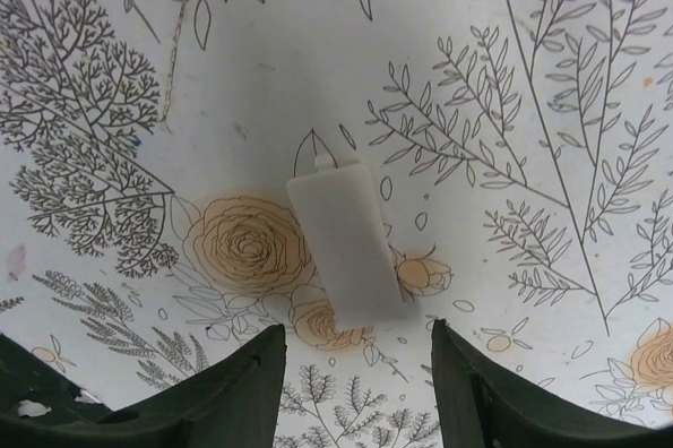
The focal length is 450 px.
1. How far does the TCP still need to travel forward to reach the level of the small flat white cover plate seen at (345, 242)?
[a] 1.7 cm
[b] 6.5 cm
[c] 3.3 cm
a
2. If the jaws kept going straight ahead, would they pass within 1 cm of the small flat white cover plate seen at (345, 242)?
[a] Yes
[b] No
b
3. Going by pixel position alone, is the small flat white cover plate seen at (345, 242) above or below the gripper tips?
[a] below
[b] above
b
